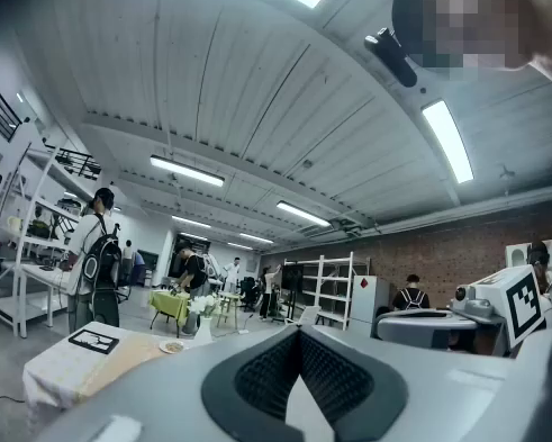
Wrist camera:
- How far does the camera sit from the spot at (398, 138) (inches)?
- 61.8 inches
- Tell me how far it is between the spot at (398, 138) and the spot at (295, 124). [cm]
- 119.4 centimetres
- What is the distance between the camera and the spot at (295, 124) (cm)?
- 183.9 centimetres
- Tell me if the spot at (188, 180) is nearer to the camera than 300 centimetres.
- no
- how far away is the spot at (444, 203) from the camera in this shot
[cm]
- 221.6 centimetres
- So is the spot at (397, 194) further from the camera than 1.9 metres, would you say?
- yes
